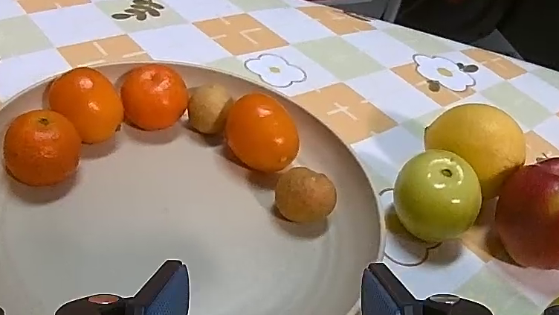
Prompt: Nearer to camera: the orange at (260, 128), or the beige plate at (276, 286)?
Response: beige plate

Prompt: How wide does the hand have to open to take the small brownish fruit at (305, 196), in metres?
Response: 0.029

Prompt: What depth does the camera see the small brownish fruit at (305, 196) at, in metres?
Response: 0.259

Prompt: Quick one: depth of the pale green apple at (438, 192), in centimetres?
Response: 26.7

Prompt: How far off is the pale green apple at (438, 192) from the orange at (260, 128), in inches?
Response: 3.7

